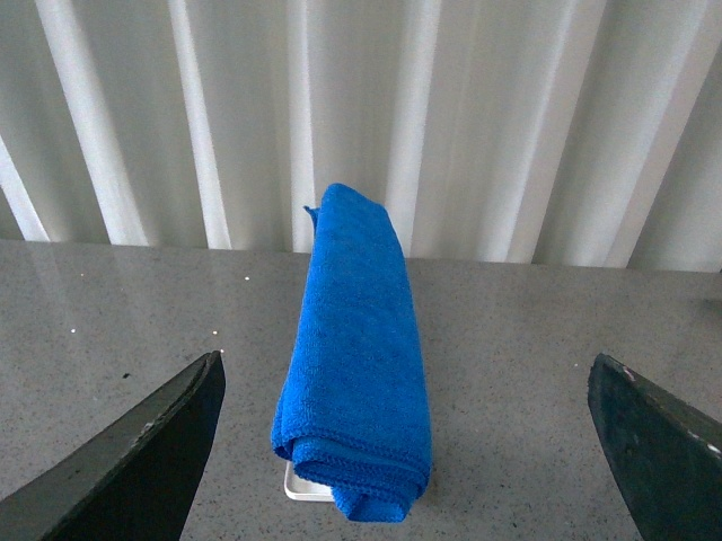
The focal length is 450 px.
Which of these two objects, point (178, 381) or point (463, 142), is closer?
point (178, 381)

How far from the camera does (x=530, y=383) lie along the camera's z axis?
49.1cm

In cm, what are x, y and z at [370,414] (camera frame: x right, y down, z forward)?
(0.6, 8.4, 27.5)

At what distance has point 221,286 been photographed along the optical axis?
24.77 inches

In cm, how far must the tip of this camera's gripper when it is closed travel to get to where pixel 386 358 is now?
21.9

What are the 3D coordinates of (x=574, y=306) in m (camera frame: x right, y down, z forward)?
(0.299, 0.040, 0.628)

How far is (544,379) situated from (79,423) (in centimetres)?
47.7

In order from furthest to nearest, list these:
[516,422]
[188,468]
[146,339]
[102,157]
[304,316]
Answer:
1. [102,157]
2. [146,339]
3. [516,422]
4. [304,316]
5. [188,468]

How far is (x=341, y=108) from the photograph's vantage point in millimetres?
603

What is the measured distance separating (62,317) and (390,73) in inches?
20.56

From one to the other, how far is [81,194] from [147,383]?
41.5 centimetres

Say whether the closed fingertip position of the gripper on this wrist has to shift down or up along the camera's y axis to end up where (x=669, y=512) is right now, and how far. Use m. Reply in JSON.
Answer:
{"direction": "down", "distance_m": 0.019}

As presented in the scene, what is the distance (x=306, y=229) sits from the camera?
710mm

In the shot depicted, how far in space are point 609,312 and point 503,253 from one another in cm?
17.7

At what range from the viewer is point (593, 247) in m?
0.711

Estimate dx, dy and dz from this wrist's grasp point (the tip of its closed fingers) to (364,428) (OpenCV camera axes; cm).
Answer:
(-0.7, 6.8, 16.3)

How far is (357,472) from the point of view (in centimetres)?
25.4

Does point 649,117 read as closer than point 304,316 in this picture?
No

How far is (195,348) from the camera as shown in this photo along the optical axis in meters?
0.515

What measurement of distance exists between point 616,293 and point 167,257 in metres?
0.682

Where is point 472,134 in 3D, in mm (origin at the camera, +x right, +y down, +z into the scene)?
(157, -203, 638)

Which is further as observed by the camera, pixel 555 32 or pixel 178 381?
pixel 555 32

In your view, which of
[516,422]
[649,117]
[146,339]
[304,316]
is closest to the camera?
[304,316]

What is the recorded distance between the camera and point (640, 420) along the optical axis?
0.082 m

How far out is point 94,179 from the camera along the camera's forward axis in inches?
26.08

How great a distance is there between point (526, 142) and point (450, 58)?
6.11 inches

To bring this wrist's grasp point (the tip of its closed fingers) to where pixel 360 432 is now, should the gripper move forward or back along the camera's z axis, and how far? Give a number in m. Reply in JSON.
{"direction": "forward", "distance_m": 0.159}
